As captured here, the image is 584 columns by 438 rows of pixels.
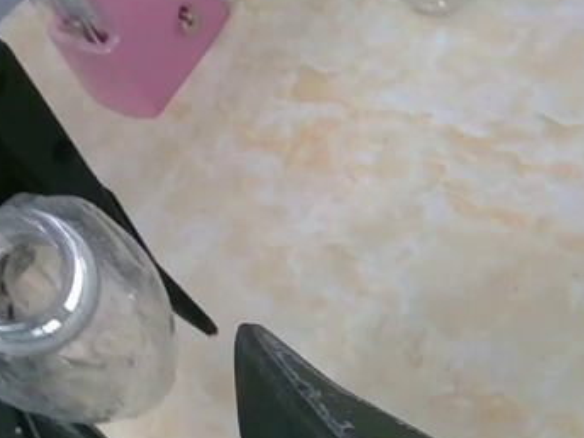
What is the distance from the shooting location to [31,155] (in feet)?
0.71

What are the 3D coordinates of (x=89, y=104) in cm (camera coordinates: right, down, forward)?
(-15.9, -9.1, 56.3)

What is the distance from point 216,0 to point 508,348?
31.3 cm

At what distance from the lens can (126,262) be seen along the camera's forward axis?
0.551ft

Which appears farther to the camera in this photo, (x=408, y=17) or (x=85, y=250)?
(x=408, y=17)

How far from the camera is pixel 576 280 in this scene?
38.0 centimetres

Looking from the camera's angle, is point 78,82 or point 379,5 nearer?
point 379,5

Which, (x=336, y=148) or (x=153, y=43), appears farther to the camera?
(x=153, y=43)

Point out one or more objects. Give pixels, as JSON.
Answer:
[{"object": "clear bottle", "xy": [58, 309]}]

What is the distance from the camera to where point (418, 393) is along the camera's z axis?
1.235 ft

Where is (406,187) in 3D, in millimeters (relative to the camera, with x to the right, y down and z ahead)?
(61, -17, 434)

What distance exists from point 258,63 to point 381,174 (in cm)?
13.3

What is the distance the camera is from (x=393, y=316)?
0.40m

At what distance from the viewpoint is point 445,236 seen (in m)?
0.41

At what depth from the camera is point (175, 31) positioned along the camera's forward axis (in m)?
0.52

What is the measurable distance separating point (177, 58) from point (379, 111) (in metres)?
0.15

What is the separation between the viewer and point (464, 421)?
0.36 metres

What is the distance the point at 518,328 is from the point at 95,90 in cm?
33.3
